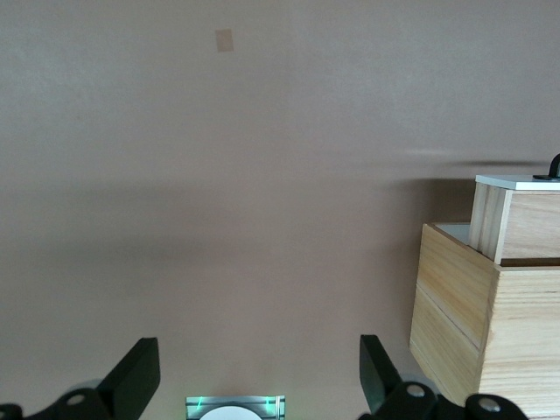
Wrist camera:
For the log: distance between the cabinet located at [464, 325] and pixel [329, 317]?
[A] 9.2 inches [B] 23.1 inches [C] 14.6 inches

A

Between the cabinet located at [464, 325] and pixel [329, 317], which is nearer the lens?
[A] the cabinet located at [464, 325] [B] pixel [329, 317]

A

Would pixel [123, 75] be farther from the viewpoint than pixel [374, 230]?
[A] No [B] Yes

A

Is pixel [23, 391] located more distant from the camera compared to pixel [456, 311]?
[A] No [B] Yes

B

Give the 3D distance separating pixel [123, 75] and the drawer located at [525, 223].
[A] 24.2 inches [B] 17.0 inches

A

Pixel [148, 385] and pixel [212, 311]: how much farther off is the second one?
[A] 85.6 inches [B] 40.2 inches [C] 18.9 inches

C

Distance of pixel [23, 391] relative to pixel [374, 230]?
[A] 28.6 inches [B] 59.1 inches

A

